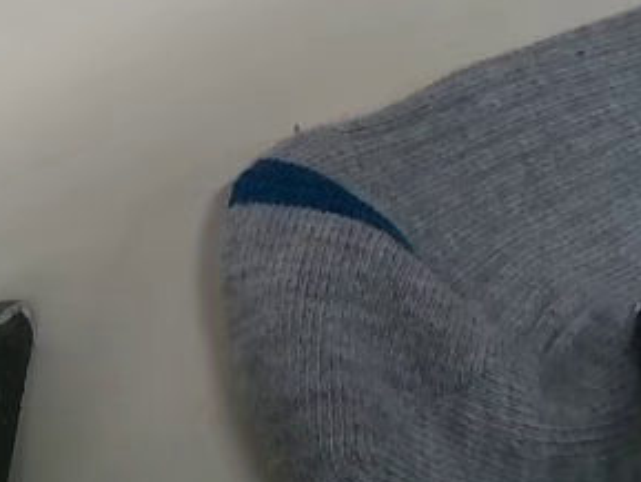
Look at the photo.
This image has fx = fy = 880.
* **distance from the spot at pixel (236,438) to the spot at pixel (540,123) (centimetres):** 6
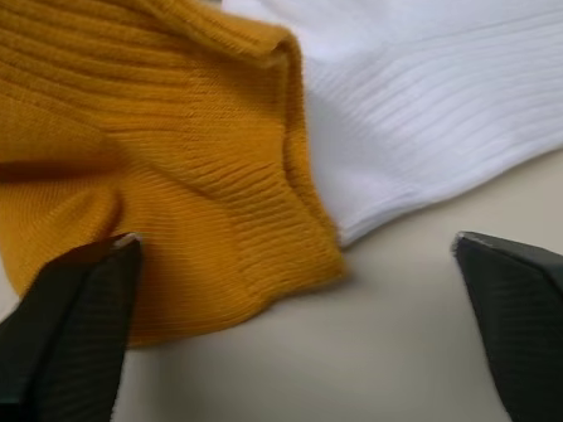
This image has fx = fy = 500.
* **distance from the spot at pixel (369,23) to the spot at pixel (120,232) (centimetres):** 8
